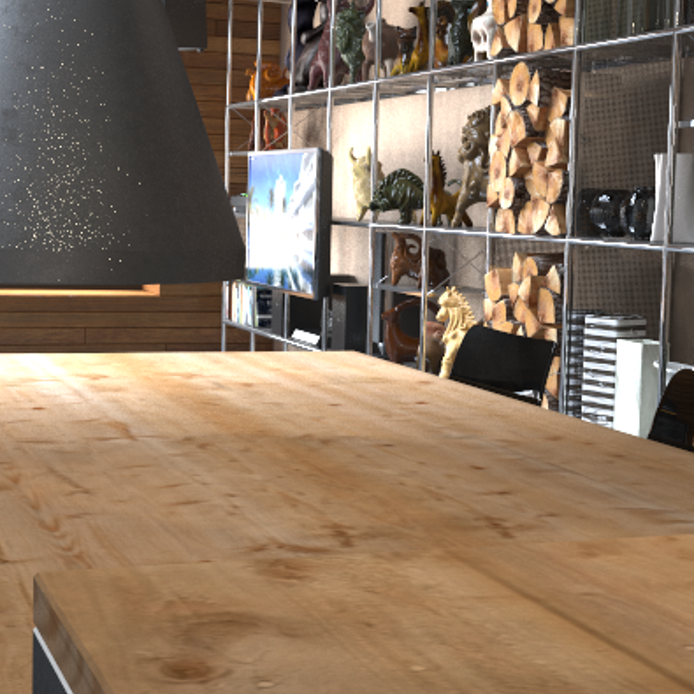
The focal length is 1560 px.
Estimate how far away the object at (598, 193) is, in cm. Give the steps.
Edge pixels: (547, 182), (655, 199)
Real span ~ 33.2 cm
Apparent span = sqrt((655 - 547)**2 + (199 - 182)**2) = 109 px
Distance from the camera = focal length * real span / apparent span = 1560 * 33.2 / 109 = 475.2 cm
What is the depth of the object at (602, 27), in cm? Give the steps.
Edge pixels: (560, 30), (658, 18)
Real span ~ 30.2 cm
Apparent span = sqrt((658 - 560)**2 + (30 - 18)**2) = 99 px
Distance from the camera = focal length * real span / apparent span = 1560 * 30.2 / 99 = 475.9 cm
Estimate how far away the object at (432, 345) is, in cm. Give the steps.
Edge pixels: (434, 320), (433, 375)
Real span ~ 20.9 cm
Apparent span = sqrt((434 - 433)**2 + (375 - 320)**2) = 55 px
Distance from the camera = focal length * real span / apparent span = 1560 * 20.9 / 55 = 592.8 cm
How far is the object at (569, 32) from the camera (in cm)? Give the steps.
Edge pixels: (525, 41), (611, 39)
Real span ~ 27.2 cm
Apparent span = sqrt((611 - 525)**2 + (41 - 39)**2) = 86 px
Distance from the camera = focal length * real span / apparent span = 1560 * 27.2 / 86 = 493.4 cm
